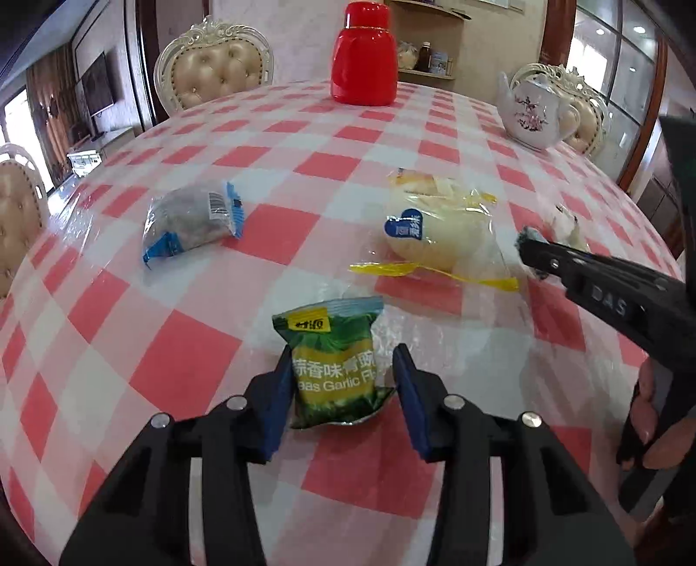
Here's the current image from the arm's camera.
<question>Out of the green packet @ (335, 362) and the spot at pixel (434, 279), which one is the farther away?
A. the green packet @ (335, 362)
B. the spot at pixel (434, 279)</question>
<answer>B</answer>
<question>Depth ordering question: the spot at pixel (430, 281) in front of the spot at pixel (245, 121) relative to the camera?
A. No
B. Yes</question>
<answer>B</answer>
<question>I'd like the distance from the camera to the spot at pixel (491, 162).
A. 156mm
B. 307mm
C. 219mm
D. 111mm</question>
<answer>B</answer>
